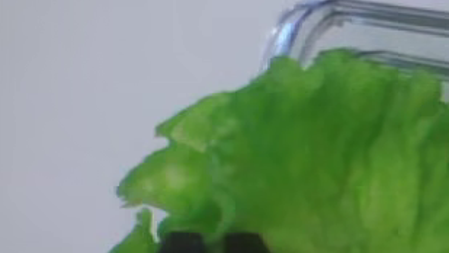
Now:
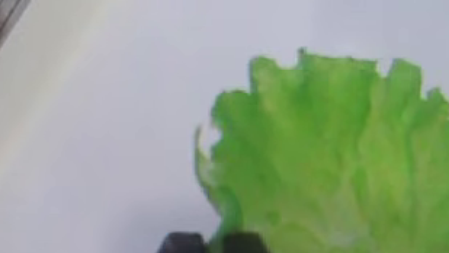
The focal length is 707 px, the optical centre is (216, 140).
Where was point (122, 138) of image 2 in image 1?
out of view
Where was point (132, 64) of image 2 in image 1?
out of view
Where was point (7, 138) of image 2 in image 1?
out of view
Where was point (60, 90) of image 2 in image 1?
out of view
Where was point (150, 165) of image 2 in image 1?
out of view
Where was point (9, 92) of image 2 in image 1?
out of view
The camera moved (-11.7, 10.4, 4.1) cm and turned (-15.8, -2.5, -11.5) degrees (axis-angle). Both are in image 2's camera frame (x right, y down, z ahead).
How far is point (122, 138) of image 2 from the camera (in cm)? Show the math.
Match in image 1: out of view, so can't triangulate
Depth: about 27.2 cm
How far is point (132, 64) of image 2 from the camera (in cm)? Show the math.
Match in image 1: out of view, so can't triangulate
Depth: about 27.8 cm
